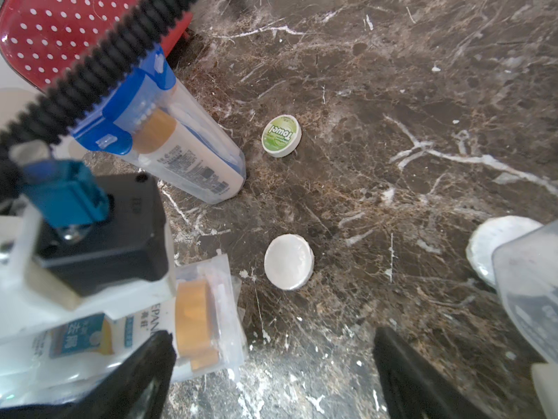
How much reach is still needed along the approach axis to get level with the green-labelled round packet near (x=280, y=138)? Close to 19.9 centimetres.
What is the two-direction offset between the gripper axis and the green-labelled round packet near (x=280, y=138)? Move 0.5 centimetres to the right and 3.7 centimetres up.
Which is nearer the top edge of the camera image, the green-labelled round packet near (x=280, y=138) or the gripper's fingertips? The green-labelled round packet near (x=280, y=138) is closer to the top edge than the gripper's fingertips.
